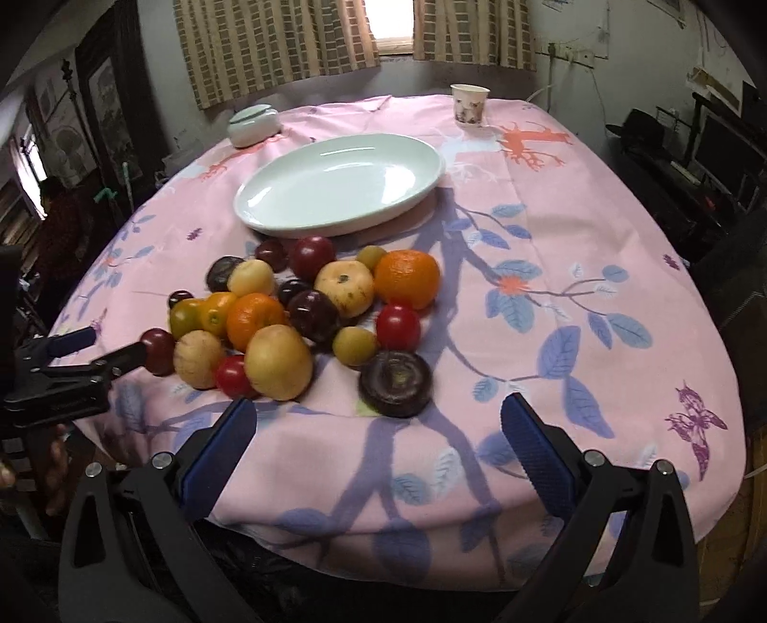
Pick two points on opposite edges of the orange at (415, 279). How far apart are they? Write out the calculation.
Real span ~ 4.6 cm
Opposite edges: (375, 270), (439, 285)
Apparent span = sqrt((439 - 375)**2 + (285 - 270)**2) = 66 px
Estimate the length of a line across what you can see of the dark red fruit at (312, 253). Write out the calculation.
Real span ~ 3.8 cm
Opposite edges: (294, 273), (327, 238)
Apparent span = sqrt((327 - 294)**2 + (273 - 238)**2) = 48 px
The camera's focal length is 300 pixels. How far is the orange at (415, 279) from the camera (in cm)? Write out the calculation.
Depth = focal length * real span / apparent span = 300 * 4.6 / 66 = 20.9 cm
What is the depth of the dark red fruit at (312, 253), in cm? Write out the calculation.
Depth = focal length * real span / apparent span = 300 * 3.8 / 48 = 23.8 cm
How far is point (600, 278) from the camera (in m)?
0.201
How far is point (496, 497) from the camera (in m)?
0.111
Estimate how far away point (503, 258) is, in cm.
23.7
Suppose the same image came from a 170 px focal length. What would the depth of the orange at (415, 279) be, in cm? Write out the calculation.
Depth = focal length * real span / apparent span = 170 * 4.6 / 66 = 11.8 cm
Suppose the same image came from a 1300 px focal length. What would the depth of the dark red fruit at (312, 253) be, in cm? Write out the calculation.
Depth = focal length * real span / apparent span = 1300 * 3.8 / 48 = 102.9 cm
